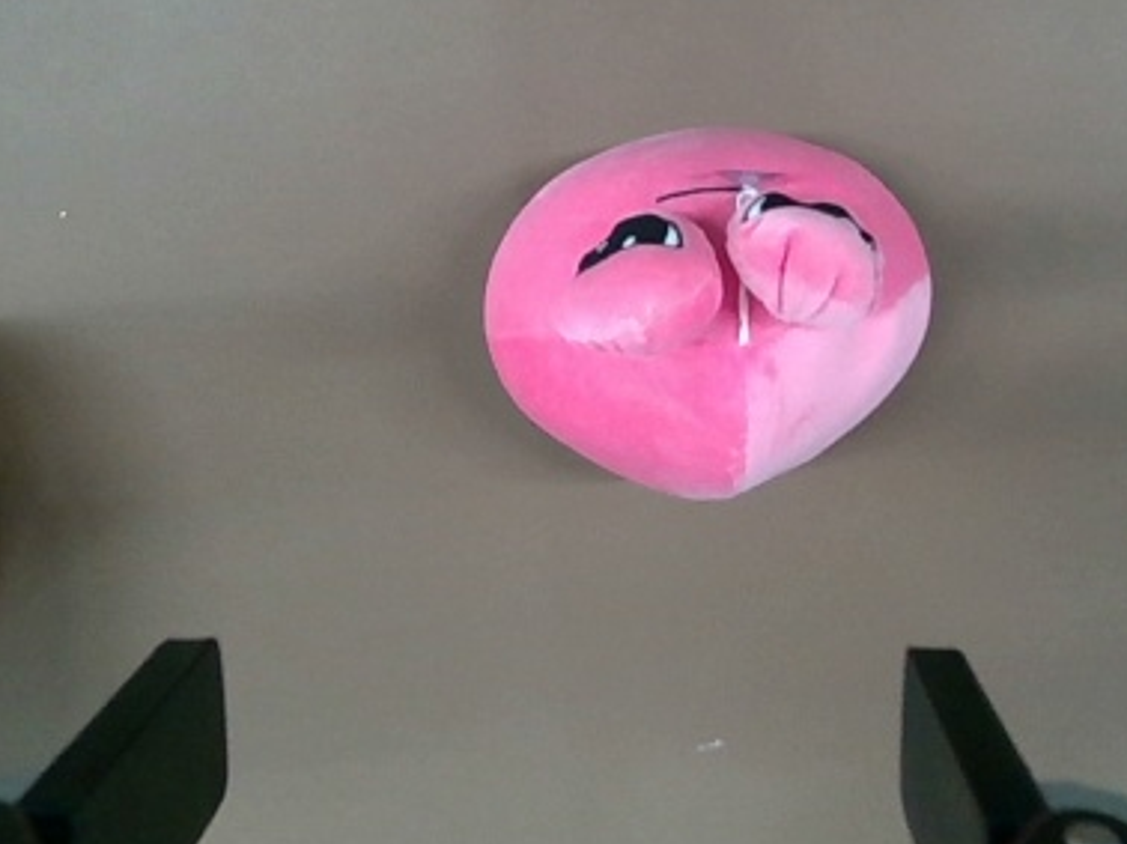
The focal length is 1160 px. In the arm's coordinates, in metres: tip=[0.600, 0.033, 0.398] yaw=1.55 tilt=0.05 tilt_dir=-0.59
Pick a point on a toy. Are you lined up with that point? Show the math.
Toy: at (711, 314)
Where the gripper would land: (630, 336)
Offset right in the picture ~ 0.026 m
Offset up in the picture ~ 0.006 m
Picture right, in the arm's axes = (cos(yaw), sin(yaw)) = (cos(1.55), sin(1.55)) = (0.021, 1.000)
Picture up, in the arm's axes = (-sin(yaw), cos(yaw)) = (-1.000, 0.021)
Move = offset right * picture right + offset up * picture up = 0.026 * (0.021, 1.000) + 0.006 * (-1.000, 0.021) = (-0.005, 0.026) m
New position = tip + move = (0.600, 0.033) + (-0.005, 0.026) = (0.595, 0.059) m
Length of the move = sqrt((-0.005)**2 + 0.026**2) = 0.026 m
Lined up (within 0.02 m)? 0.026 >= 0.02, so no
